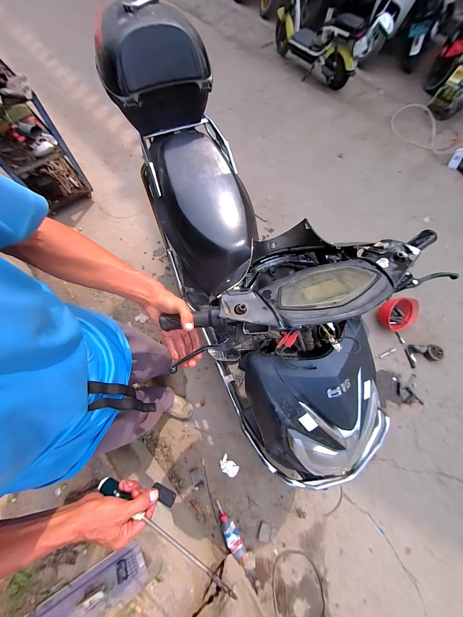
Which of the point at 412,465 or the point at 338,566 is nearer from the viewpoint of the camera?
the point at 338,566

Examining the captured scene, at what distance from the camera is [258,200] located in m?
1.84

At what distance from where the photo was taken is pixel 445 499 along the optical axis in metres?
1.10

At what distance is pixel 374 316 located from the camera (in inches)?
57.50

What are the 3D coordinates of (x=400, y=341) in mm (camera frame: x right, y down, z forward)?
(1106, 217, 1417)

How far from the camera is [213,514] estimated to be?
108.5cm

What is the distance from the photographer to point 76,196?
5.653ft

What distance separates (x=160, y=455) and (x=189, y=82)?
5.556ft

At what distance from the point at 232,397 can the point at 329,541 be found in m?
0.86

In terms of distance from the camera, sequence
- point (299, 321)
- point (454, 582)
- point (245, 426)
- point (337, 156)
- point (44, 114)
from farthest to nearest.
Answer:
1. point (337, 156)
2. point (44, 114)
3. point (454, 582)
4. point (245, 426)
5. point (299, 321)

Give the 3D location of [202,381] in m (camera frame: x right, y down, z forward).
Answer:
(-0.177, 0.448, 1.327)

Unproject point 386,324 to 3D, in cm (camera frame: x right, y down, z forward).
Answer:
(100.8, 10.4, 141.5)

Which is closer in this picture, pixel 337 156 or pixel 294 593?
pixel 294 593

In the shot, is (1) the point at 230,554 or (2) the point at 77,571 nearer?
(2) the point at 77,571

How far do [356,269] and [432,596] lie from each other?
1.55 meters

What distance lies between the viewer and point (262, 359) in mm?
538

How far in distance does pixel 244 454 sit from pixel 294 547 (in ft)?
1.42

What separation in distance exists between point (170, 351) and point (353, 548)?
1.38 metres

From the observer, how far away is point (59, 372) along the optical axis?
0.950 feet

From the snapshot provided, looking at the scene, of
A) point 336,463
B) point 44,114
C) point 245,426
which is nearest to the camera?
point 336,463

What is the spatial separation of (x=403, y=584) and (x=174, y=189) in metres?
1.97

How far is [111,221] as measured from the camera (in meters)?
1.74

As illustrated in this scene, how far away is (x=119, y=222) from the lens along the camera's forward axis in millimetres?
1744
